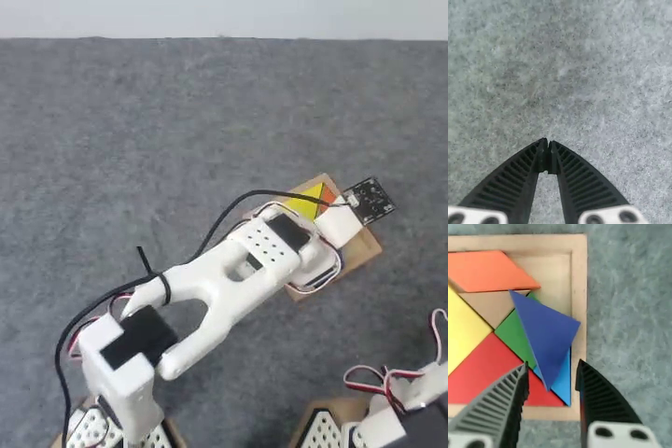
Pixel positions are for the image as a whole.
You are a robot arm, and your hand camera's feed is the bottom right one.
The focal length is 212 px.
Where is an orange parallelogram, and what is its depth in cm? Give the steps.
Location: (481, 271)
Edges: (482, 251), (484, 291)
Size in pixels = √((484 − 482)² + (291 − 251)²) = 40 px
True size ≈ 2.6 cm
Depth = focal length × true size ÷ size in pixels = 212 × 2.6 ÷ 40 = 13.8 cm
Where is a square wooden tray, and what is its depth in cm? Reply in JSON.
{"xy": [579, 279], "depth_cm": 13.6}
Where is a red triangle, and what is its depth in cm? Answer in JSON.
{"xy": [483, 373], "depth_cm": 14.0}
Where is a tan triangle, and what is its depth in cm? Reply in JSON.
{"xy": [487, 306], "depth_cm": 13.7}
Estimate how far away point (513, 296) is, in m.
0.129
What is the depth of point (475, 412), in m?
0.085
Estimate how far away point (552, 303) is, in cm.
14.2
